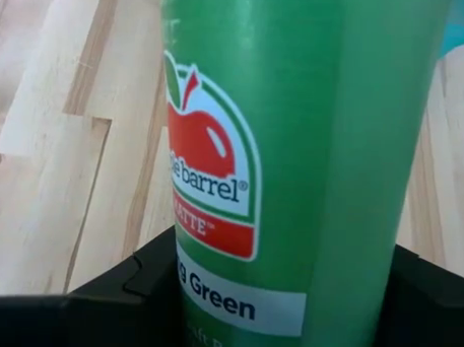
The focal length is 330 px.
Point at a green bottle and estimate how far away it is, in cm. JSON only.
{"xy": [301, 61], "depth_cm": 4.5}
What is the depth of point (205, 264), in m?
0.06
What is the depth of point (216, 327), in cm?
6.4
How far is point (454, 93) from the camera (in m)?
0.33
